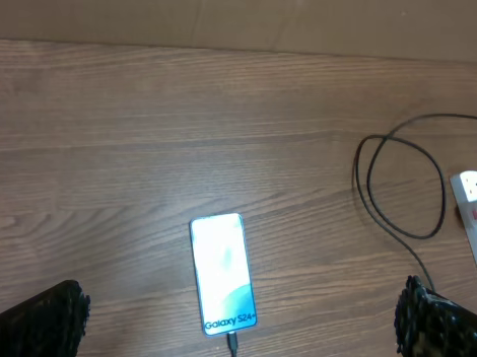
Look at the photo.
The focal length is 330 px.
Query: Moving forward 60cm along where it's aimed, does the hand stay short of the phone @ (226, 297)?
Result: no
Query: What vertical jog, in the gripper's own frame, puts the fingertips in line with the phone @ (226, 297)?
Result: down: 10.7in
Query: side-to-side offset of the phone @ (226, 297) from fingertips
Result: left: 1.1in
